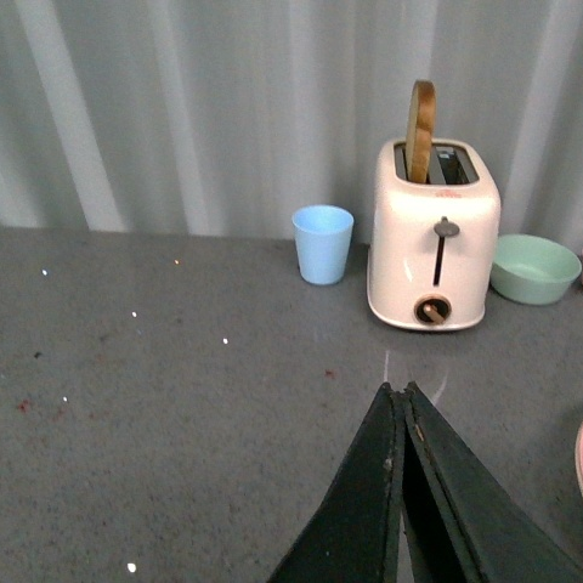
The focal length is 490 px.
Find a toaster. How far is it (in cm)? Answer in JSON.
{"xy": [436, 227], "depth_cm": 45.7}
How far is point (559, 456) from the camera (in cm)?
42.4
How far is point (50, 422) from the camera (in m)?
0.44
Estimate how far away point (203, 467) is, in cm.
40.5
